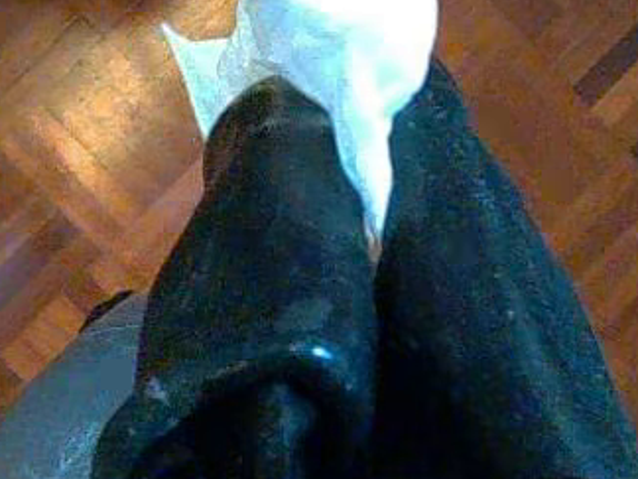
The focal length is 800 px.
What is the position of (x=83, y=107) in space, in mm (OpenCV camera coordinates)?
(-192, -107, 634)

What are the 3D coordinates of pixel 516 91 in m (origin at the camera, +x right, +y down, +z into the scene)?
(0.166, -0.125, 0.659)

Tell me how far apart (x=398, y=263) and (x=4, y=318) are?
2.124ft

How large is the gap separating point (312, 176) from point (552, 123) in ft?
2.114

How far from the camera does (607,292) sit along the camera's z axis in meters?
0.690

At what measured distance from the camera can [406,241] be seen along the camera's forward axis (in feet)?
0.197

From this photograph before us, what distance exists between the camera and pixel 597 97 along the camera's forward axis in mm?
666

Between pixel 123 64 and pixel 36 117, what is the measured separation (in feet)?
0.269

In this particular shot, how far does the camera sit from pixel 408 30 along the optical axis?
0.067 meters

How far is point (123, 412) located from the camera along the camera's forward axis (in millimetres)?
61

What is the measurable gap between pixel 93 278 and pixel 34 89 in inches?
6.33

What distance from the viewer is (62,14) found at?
0.623 m

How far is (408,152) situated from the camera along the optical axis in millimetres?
64

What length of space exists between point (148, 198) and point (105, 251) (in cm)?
5.6

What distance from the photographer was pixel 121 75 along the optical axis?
63.2cm

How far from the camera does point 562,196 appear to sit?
67.5cm

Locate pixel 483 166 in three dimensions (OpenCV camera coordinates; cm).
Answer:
(1.4, -0.6, 6.6)
